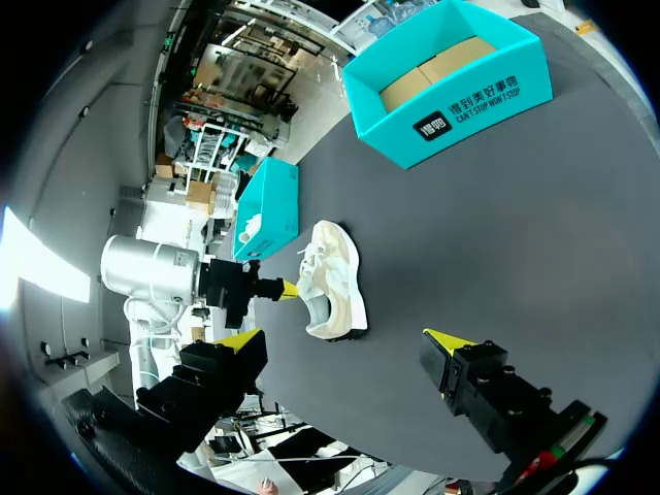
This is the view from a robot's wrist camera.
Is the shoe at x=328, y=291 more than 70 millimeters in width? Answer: yes
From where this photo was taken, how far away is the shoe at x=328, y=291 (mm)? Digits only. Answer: 425
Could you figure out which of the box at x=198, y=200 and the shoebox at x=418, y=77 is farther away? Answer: box
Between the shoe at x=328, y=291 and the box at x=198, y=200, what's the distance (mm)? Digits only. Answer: 2852
